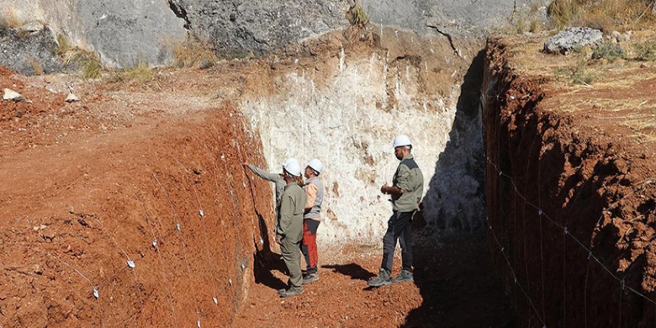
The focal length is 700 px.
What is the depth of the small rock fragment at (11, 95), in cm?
900.8
